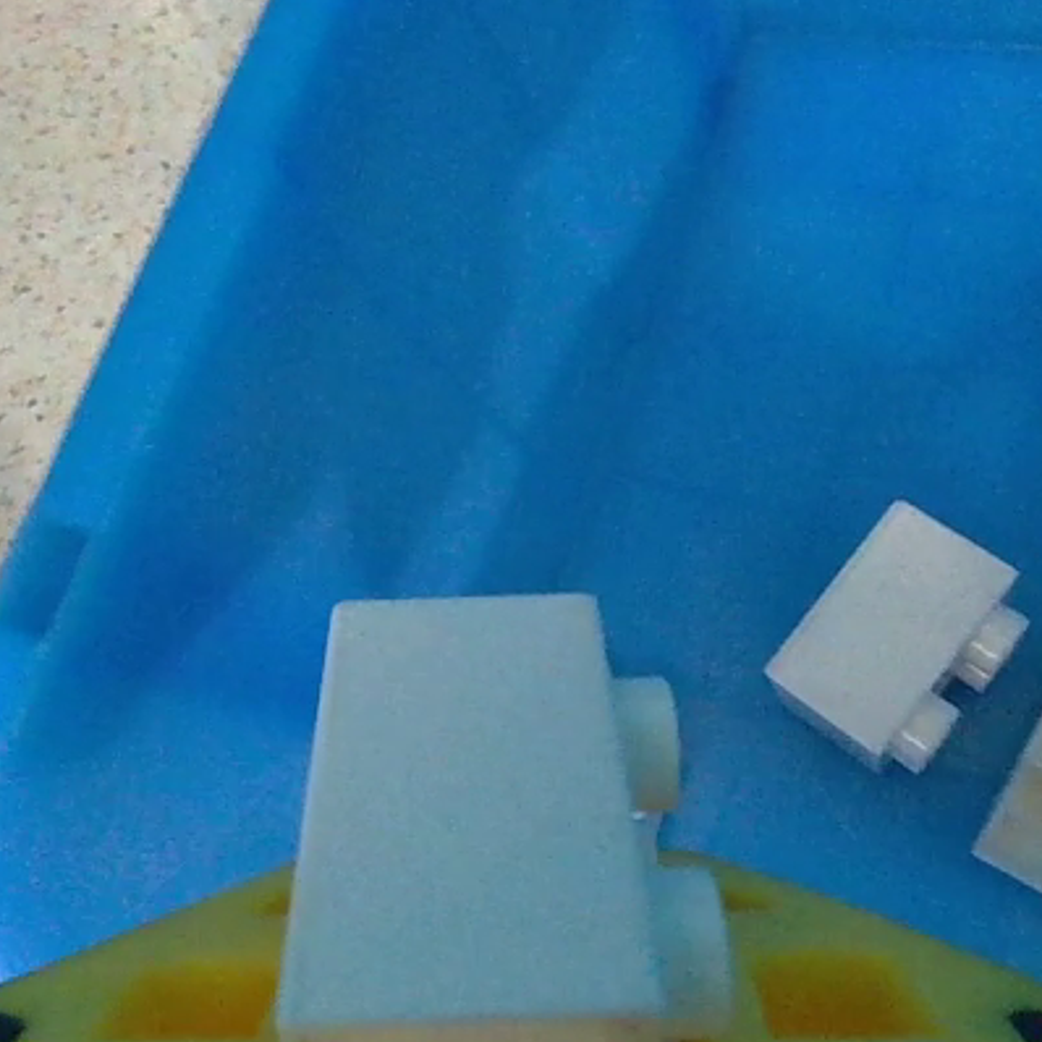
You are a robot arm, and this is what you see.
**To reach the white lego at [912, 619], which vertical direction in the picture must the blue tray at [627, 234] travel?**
down

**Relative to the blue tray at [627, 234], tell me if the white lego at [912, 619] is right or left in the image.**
right

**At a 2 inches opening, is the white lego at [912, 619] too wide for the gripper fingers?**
No

